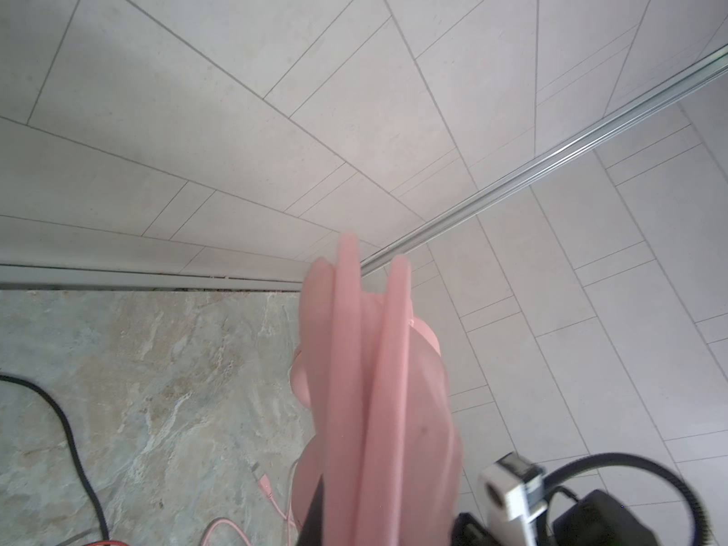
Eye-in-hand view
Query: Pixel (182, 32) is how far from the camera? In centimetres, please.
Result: 22.6
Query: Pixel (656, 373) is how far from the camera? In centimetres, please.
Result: 60.3
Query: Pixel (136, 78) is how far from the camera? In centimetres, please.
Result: 23.9
